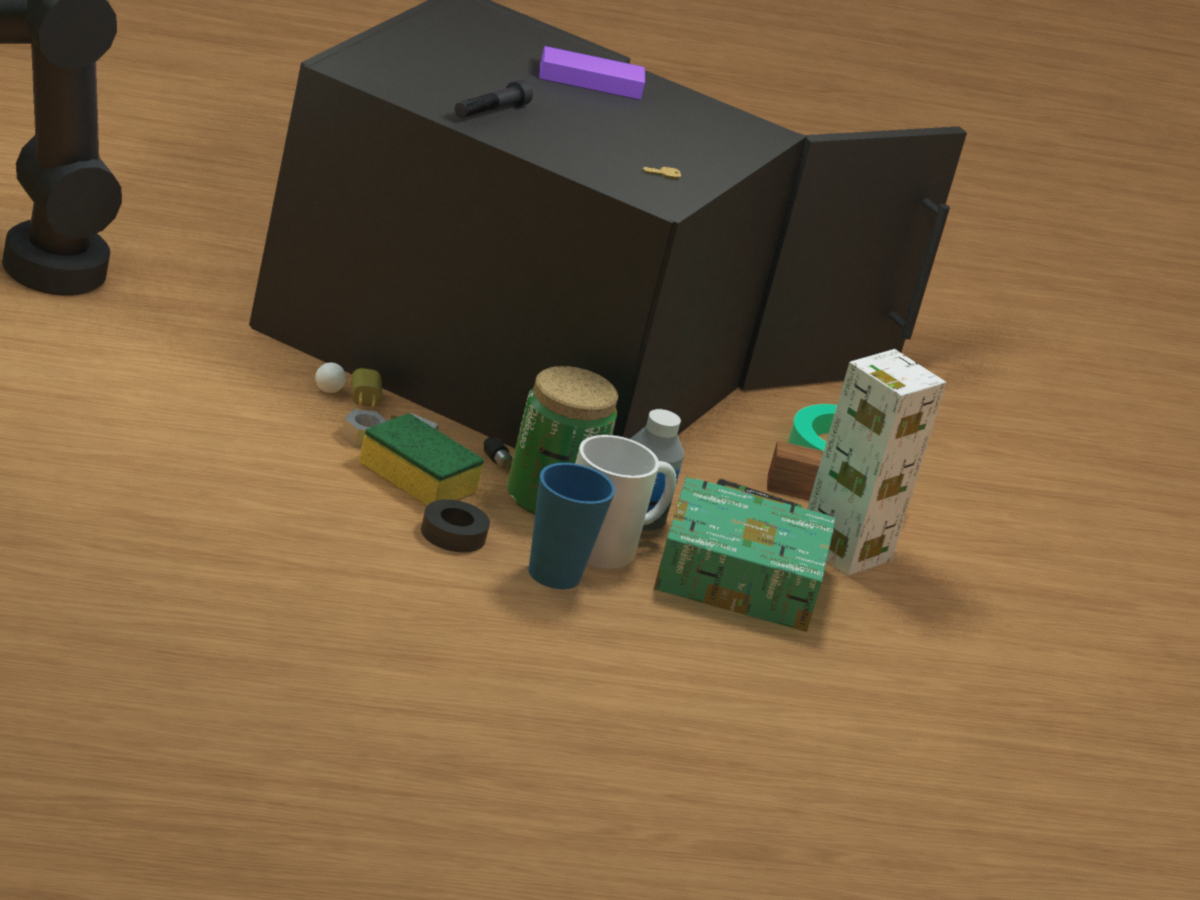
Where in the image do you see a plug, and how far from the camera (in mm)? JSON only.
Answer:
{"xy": [497, 452], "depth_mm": 3409}

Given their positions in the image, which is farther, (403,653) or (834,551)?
(834,551)

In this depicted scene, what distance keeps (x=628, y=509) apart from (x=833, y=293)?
0.494 meters

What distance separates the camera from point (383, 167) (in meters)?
3.409

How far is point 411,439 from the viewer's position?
3.346m

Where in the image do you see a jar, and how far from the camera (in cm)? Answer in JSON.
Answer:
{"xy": [558, 425], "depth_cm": 329.7}

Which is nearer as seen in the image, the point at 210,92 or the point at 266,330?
the point at 266,330

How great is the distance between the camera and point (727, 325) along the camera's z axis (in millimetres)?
3551

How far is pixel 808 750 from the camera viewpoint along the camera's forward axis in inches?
122.10

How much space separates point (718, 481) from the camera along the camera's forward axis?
3.485m

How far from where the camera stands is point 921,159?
3.622 meters

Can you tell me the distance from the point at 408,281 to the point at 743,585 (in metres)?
0.462

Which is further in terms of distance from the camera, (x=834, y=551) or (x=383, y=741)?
(x=834, y=551)

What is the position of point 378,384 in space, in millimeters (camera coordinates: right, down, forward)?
(-214, -63, 3458)

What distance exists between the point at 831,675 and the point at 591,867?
425mm

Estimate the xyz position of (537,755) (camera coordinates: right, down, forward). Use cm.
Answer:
(-5.3, 25.7, 300.1)

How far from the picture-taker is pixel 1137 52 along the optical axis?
4.787 m

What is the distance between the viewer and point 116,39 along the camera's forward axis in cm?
408.1

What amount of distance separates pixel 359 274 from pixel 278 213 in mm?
102
